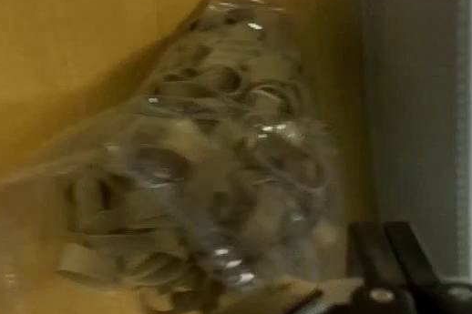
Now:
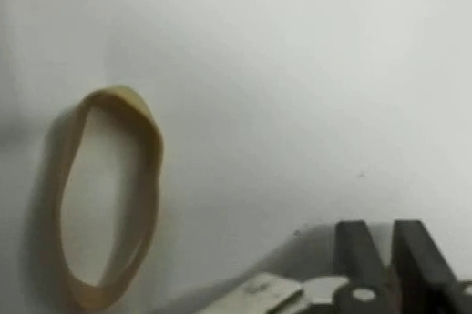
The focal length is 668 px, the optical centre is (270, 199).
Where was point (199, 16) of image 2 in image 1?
out of view
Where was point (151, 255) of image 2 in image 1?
out of view
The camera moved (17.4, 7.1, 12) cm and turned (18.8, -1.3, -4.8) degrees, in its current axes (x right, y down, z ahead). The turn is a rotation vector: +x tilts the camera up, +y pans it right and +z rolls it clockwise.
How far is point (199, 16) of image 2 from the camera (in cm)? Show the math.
In image 1: out of view, so can't triangulate
Depth ≈ 16.0 cm
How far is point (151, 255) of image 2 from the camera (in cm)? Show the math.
In image 1: out of view, so can't triangulate
Depth ≈ 17.3 cm
